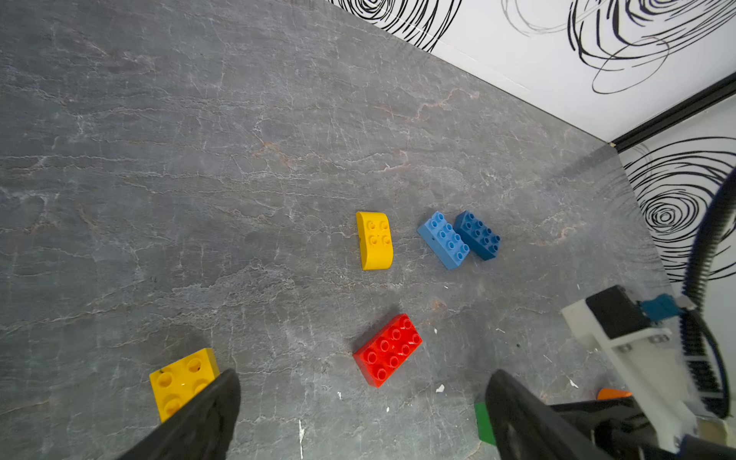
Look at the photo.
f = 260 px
range the red oblong brick at (388, 350) to the yellow square brick at (178, 378):
16cm
the red oblong brick at (388, 350) longest dimension:
7cm
